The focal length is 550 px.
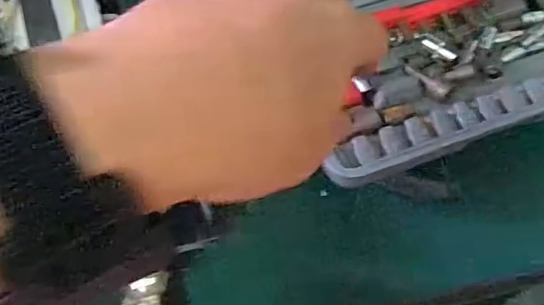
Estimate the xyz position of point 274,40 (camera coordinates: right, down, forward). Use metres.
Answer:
(0.001, -0.033, 0.155)

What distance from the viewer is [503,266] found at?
0.453m

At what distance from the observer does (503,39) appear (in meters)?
0.403

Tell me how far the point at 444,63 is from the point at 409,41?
0.101 feet

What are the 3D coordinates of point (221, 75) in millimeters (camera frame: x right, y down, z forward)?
(-14, -21, 144)

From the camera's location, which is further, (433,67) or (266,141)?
(433,67)

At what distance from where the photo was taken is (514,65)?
382mm

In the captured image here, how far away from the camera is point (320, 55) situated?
0.543 ft

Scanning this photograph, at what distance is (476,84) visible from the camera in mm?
375

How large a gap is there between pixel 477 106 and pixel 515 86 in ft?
0.108

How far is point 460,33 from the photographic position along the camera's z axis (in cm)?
40.4

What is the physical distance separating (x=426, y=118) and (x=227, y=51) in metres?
0.244

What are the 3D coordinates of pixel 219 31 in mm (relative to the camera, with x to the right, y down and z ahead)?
(-15, -35, 150)

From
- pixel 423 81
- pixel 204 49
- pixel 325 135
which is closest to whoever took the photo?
pixel 204 49

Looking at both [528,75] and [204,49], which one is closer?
[204,49]

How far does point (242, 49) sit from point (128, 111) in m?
0.038

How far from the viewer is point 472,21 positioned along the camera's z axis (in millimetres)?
405

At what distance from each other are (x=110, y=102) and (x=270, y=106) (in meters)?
0.046

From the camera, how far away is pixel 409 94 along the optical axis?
373 millimetres

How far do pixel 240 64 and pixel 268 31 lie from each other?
16mm

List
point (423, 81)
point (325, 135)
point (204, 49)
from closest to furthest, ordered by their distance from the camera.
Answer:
point (204, 49), point (325, 135), point (423, 81)

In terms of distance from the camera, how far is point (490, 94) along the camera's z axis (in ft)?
1.224

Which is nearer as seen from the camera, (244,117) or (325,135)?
(244,117)
